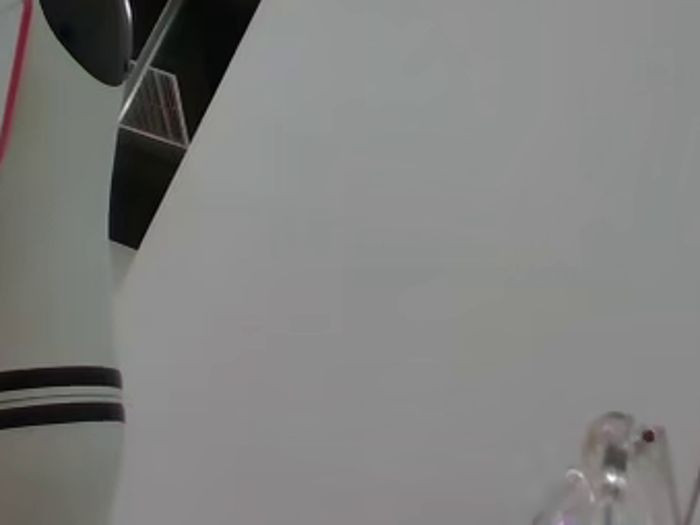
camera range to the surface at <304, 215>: 33 in
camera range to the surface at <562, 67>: 34 in
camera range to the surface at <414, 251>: 33 in
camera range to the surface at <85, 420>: 16 in
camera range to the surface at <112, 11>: 18 in
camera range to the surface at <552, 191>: 33 in
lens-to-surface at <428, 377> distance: 32 in
